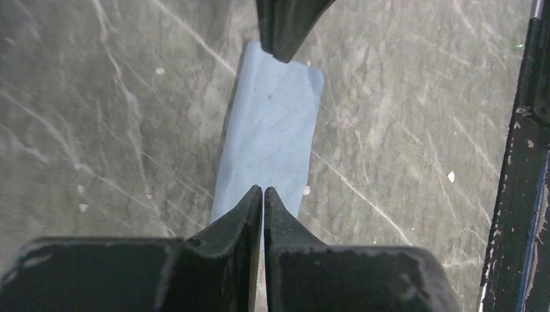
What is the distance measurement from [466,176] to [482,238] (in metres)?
0.070

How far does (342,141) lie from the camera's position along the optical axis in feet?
0.744

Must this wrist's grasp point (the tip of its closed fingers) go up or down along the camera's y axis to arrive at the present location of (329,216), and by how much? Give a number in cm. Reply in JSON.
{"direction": "down", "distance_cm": 2.9}

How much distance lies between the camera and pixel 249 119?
19.6cm

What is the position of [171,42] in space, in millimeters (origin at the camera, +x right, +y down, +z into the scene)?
(-67, -74, 180)

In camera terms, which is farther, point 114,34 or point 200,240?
point 114,34

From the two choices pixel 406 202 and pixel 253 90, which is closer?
pixel 253 90

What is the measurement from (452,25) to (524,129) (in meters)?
0.152

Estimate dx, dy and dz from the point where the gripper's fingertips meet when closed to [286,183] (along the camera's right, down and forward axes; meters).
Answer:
(0.015, 0.001, 0.057)

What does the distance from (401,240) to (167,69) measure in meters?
0.235

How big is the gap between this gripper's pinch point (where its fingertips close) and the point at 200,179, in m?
0.057

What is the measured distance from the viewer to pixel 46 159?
6.11 inches

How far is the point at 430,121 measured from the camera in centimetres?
26.3

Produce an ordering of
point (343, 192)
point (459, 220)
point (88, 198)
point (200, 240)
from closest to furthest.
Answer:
point (200, 240) → point (88, 198) → point (343, 192) → point (459, 220)

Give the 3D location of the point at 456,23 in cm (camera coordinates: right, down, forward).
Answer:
(18.3, -13.5, 27.9)

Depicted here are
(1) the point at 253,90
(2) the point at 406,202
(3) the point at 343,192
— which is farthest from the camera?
(2) the point at 406,202

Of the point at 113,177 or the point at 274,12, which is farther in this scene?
the point at 113,177

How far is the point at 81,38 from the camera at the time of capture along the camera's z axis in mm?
162

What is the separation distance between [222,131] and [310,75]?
80mm

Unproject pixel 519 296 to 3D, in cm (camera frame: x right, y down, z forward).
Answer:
(26.8, 15.1, 30.3)

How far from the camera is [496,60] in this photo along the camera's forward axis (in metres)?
0.301

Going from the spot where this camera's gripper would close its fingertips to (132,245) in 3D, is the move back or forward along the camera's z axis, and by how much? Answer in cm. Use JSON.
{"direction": "back", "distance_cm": 11.5}

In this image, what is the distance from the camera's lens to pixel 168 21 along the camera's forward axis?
0.589 feet

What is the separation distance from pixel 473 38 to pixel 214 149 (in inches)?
11.47

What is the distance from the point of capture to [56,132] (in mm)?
157

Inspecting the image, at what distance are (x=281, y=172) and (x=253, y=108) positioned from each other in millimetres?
50

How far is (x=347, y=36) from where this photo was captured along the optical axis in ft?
0.756
